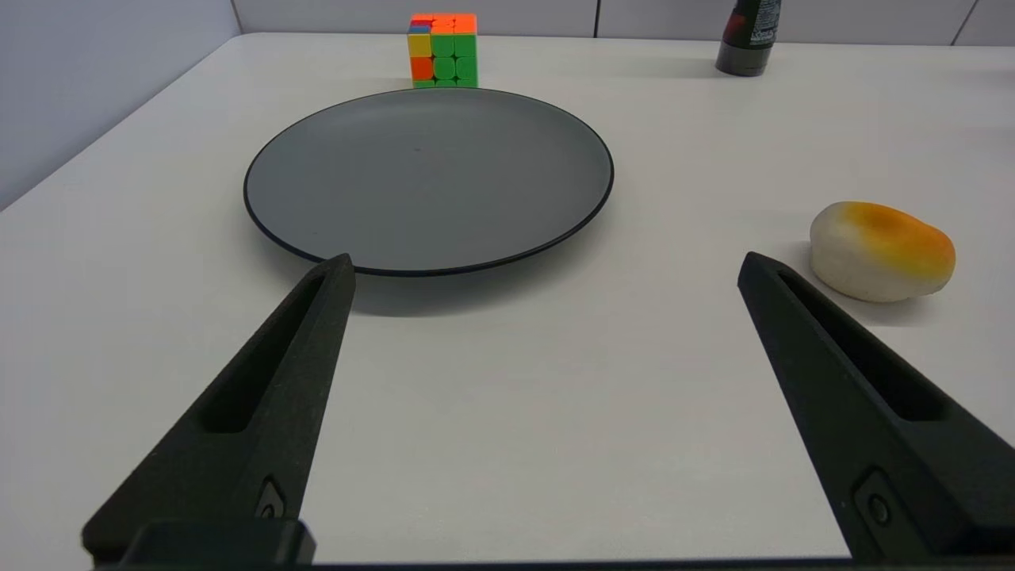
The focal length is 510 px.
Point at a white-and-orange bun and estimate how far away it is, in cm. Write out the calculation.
Location: (882, 249)
Edge pixels: (866, 301), (894, 209)
Span in pixels = √((894 − 866)² + (301 − 209)²) = 96 px
True span ≈ 4.9 cm
Depth = focal length × true span / span in pixels = 510 × 4.9 / 96 = 26.0 cm
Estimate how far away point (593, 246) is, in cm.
29.3
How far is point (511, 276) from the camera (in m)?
0.273
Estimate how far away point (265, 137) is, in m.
0.390
